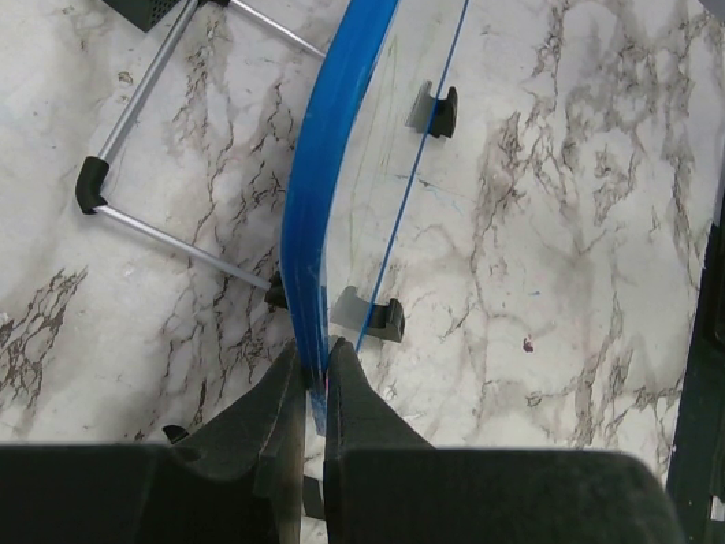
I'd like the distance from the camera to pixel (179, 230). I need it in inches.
around 10.2 in

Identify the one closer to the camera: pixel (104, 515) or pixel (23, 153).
pixel (104, 515)

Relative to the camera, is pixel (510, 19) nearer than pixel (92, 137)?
no

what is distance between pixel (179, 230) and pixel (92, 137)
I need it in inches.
around 2.4 in

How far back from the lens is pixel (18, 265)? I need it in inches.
around 8.8 in

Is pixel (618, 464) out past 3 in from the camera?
no

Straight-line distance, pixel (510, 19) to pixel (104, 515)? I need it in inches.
around 17.9 in

